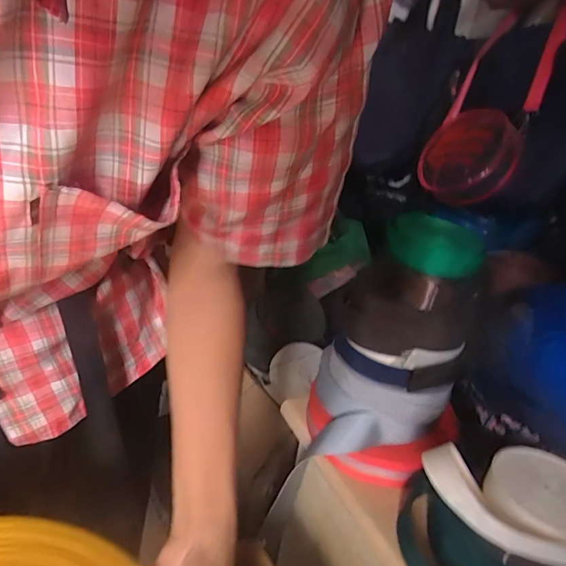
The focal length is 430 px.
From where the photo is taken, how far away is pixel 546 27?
2.838ft

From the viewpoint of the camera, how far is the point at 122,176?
0.221 m

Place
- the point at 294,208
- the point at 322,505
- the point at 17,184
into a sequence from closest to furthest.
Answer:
the point at 17,184, the point at 294,208, the point at 322,505

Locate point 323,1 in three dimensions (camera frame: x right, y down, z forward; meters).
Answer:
(0.016, -0.114, 0.180)

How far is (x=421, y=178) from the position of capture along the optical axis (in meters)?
1.016

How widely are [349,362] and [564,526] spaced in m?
0.221

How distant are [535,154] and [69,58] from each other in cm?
92.8

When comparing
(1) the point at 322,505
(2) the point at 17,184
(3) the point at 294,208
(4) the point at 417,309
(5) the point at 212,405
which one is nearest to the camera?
(2) the point at 17,184

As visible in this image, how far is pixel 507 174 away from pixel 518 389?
612 mm

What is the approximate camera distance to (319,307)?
3.088 ft

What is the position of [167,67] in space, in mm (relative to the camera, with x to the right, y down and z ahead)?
(-51, -95, 196)

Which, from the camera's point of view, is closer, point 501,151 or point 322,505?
point 322,505

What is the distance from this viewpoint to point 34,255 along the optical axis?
22.5 centimetres

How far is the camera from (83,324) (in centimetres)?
35.6

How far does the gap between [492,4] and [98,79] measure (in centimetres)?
105.8

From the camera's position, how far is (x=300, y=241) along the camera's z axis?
0.341 metres

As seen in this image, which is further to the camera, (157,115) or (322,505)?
(322,505)

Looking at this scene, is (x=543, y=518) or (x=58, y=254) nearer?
(x=58, y=254)

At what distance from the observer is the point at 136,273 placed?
0.414m

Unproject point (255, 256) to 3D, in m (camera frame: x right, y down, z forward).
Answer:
(-0.022, -0.020, 0.343)

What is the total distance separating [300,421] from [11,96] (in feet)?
1.468

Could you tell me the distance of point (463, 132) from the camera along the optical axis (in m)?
0.954

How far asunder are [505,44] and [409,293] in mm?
869
